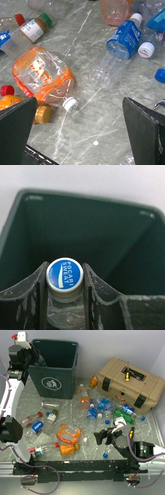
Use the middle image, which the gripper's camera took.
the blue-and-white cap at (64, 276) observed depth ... 4.3 in.
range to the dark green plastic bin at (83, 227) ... 14.5 in.
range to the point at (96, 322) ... 2.6 in.
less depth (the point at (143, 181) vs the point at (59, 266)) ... The point at (59, 266).
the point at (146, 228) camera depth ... 14.5 in.
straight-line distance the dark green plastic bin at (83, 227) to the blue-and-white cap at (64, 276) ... 10.6 in.
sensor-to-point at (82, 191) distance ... 12.9 in.
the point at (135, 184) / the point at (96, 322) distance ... 13.4 in.
